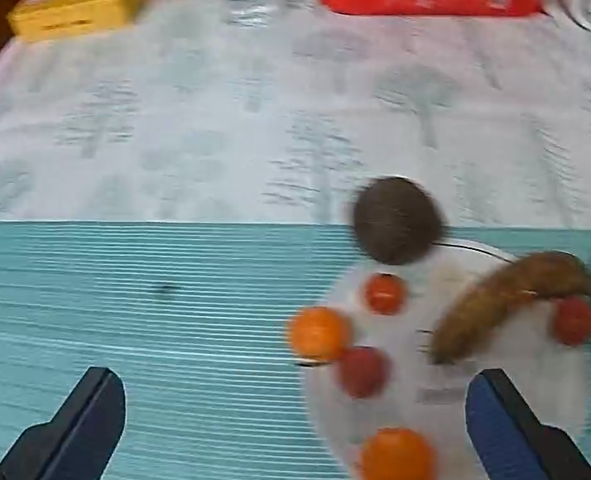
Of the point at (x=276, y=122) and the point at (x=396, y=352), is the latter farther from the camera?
No
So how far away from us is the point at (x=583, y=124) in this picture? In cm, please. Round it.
The point at (x=583, y=124) has a depth from the camera of 45 cm.
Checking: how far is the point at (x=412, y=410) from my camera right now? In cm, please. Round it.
In this image, the depth of the point at (x=412, y=410) is roughly 31 cm.
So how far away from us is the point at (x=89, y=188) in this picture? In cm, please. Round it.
The point at (x=89, y=188) lies at roughly 44 cm from the camera.
